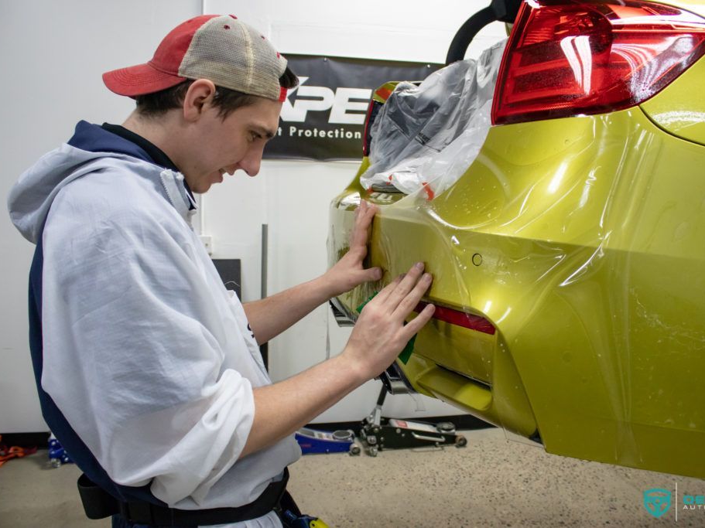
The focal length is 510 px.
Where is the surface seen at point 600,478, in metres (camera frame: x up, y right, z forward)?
(-1.10, 1.27, 2.58)

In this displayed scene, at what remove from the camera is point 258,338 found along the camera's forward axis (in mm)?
1568

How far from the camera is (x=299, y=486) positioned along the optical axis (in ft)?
8.57

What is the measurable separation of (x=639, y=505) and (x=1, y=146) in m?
3.84

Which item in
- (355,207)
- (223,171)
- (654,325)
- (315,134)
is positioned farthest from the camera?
(315,134)

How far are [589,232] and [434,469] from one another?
2.33 metres

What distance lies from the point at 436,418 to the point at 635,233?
288 centimetres

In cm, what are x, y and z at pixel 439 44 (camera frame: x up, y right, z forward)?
(139, 55, 321)

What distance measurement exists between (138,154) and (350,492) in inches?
83.9

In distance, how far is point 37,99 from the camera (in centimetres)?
292

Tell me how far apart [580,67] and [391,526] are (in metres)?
2.06

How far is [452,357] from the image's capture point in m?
0.92

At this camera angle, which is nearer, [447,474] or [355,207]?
[355,207]

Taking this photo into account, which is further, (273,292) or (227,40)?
(273,292)

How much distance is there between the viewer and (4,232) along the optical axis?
2.98 m

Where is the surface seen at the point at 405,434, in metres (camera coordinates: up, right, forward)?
(-0.99, 0.31, 2.96)

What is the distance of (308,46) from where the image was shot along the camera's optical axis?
3087 millimetres

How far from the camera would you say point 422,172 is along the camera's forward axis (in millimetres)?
1212

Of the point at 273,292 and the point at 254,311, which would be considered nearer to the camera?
the point at 254,311

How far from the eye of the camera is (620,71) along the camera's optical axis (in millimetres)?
746

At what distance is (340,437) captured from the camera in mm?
2998

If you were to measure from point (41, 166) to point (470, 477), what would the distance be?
247 cm

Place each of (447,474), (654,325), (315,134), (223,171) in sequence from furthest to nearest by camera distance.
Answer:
(315,134)
(447,474)
(223,171)
(654,325)
